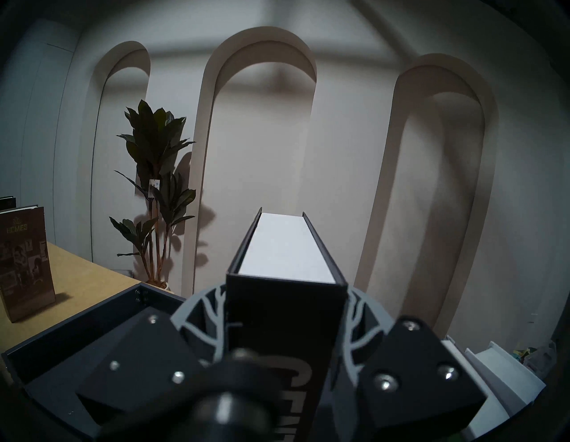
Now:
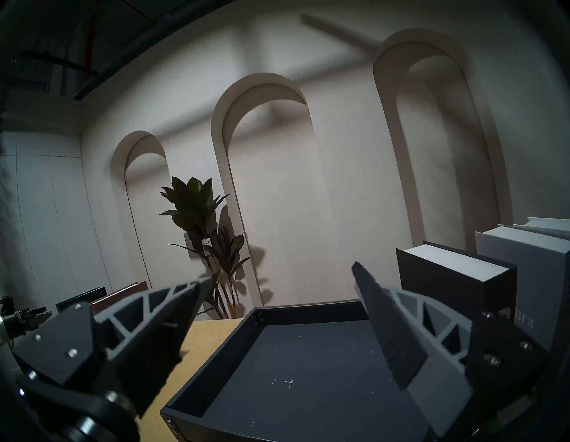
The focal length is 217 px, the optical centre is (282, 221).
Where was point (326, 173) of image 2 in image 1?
[305, 162]
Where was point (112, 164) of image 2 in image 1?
[96, 67]
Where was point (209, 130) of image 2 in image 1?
[203, 67]
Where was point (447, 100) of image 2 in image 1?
[455, 143]
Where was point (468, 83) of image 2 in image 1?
[484, 136]
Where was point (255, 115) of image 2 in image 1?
[259, 71]
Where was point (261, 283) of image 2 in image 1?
[200, 246]
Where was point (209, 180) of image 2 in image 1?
[182, 119]
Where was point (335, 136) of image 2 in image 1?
[330, 127]
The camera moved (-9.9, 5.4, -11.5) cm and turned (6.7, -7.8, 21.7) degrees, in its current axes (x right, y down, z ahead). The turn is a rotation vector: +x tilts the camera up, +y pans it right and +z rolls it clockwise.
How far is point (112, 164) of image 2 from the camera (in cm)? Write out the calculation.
In image 1: (96, 67)
Lens distortion: too large to triangulate
Depth by eye ~ 202.3 cm
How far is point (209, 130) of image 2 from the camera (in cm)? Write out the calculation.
In image 1: (203, 67)
Lens distortion: too large to triangulate
Depth by eye ~ 170.0 cm
